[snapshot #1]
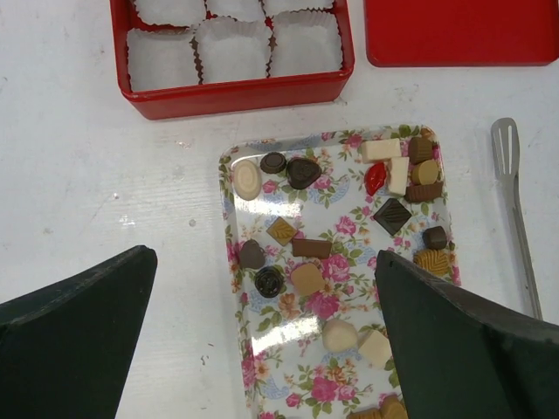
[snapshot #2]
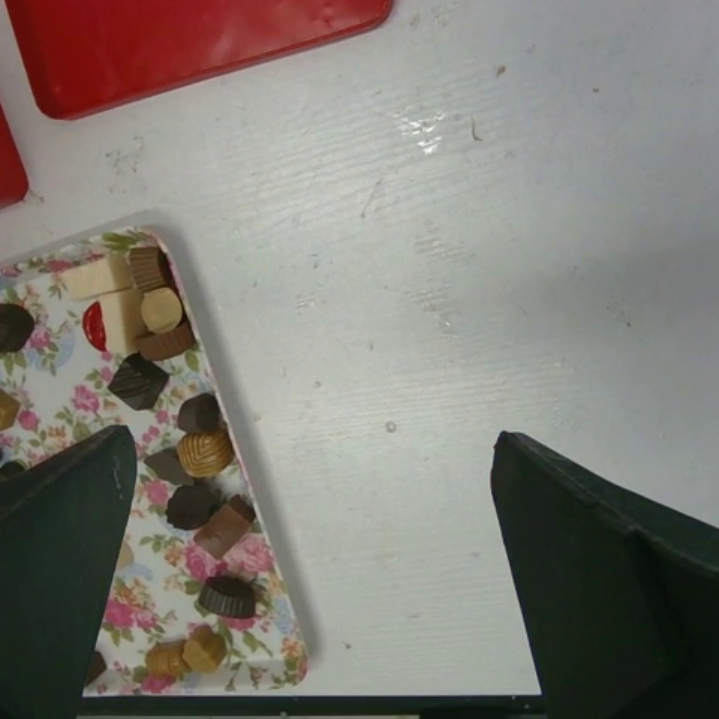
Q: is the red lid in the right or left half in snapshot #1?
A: Right.
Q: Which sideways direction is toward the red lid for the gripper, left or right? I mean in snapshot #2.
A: Left.
